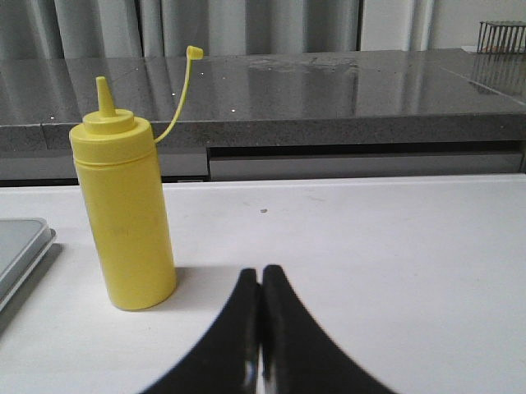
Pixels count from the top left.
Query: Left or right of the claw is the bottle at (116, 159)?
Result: Left
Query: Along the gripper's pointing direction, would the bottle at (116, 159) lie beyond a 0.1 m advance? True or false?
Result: True
